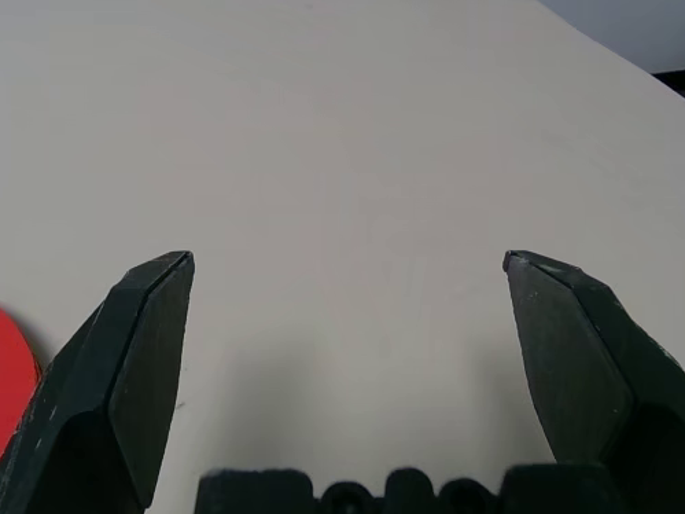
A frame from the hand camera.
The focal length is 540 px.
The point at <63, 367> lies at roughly 8.0 cm from the camera.
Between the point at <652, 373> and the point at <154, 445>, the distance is 8.0 cm.
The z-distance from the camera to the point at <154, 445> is 9.4 cm.
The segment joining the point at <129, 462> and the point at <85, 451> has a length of 0.8 cm.
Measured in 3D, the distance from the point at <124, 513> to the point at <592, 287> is 8.8 cm.
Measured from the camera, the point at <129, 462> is 8.2 cm away.
